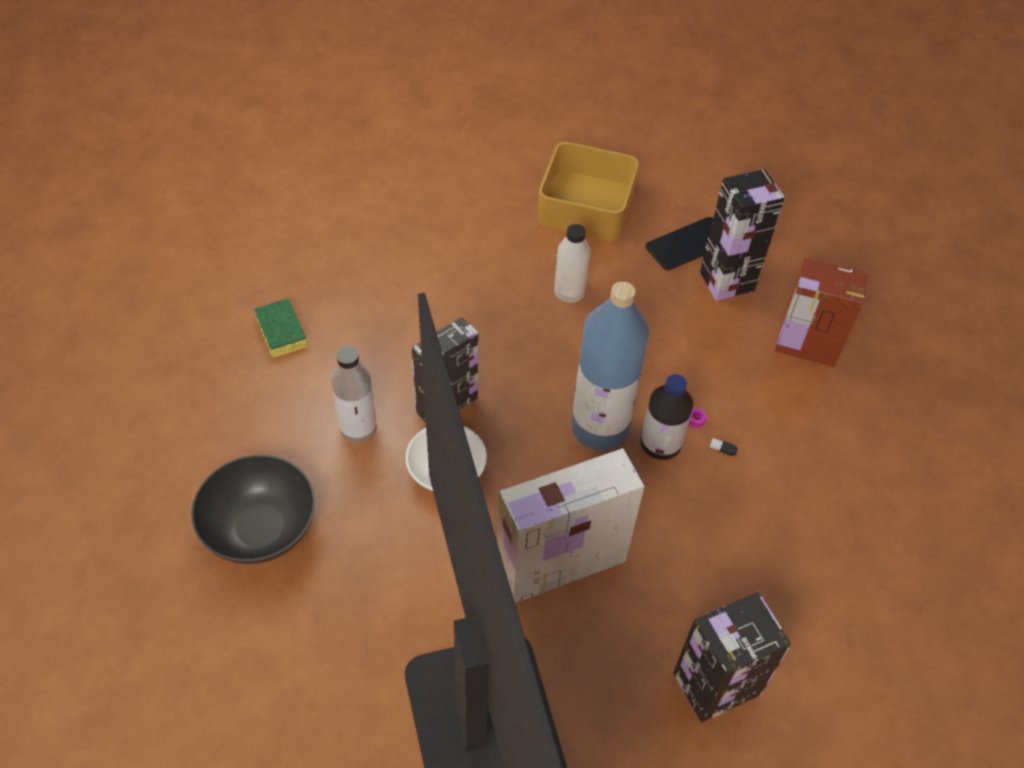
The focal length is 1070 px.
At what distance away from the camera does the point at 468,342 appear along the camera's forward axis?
1525 mm

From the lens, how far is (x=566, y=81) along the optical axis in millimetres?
2116

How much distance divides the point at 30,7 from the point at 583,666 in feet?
5.792

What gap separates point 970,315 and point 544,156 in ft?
2.597

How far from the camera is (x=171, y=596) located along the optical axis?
1.446 metres

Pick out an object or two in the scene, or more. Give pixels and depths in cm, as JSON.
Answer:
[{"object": "plug", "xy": [724, 447], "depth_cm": 159.9}, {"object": "box", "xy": [741, 233], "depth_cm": 166.5}]

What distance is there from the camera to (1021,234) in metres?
1.902

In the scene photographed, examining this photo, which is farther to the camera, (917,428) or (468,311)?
(468,311)

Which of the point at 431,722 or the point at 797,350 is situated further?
the point at 797,350

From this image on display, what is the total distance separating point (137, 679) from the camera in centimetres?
137.7

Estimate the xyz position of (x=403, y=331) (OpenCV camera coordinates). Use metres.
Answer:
(-0.175, -0.084, 1.729)

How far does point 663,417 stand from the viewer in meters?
1.515

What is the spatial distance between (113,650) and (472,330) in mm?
640

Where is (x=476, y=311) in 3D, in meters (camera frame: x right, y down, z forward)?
(-0.058, -0.119, 1.759)

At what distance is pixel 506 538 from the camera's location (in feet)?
4.484

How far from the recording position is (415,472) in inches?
61.13

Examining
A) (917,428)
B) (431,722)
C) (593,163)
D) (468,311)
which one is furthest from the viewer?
(593,163)

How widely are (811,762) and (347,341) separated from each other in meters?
0.914
